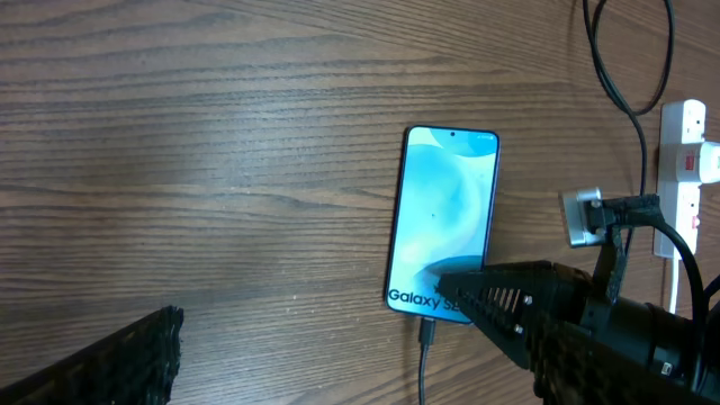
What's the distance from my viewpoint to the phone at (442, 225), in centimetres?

31.3cm

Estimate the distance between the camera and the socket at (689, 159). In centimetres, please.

44.2cm

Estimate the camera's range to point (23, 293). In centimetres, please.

21.1cm

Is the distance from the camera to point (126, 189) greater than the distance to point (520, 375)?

no

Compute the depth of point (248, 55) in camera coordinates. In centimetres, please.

25.4cm

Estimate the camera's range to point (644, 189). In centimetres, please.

47.1cm

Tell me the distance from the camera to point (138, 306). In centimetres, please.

23.7cm

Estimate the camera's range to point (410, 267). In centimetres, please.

31.1cm

